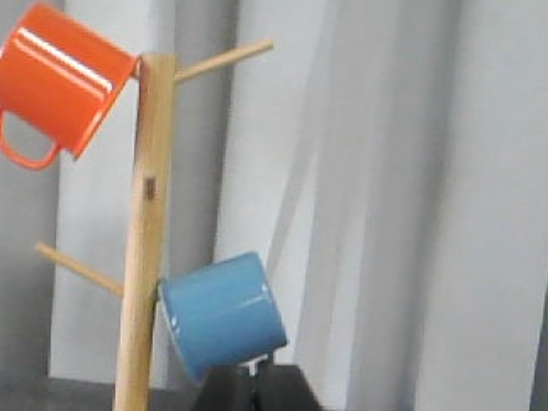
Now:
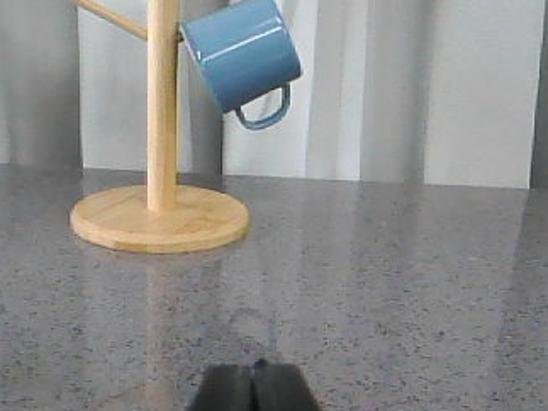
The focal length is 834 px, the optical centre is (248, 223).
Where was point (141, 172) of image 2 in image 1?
[112, 386]
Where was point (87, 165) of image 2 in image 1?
[54, 374]
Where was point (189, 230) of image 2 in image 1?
out of view
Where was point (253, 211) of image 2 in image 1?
out of view
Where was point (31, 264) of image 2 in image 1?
out of view
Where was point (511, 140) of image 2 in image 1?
[510, 381]
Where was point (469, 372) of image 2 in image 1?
out of view
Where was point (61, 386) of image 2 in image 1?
out of view
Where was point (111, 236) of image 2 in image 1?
out of view
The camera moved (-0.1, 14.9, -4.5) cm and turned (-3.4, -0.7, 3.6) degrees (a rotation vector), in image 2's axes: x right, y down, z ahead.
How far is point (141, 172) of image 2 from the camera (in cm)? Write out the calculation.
Match in image 1: (112, 386)
Lens distortion: small
Without the rotation = (112, 386) rotated by (3.4, 0.7, -3.6) degrees = (133, 343)
Parallax in y = 343 − 172 = 171 px
Pixels from centre = 343 − 223 = 120 px
Depth = (focal length × move down − pixels from centre × move ahead) / parallax = (834 × 14.9 − 120 × (-4.5)) / 171 = (12426.6 − (-540)) / 171 = 12966.6 / 171 = 75.8 cm
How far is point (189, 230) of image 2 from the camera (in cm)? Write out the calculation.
Match in image 1: out of view, so can't triangulate
Depth by eye ≈ 59.1 cm
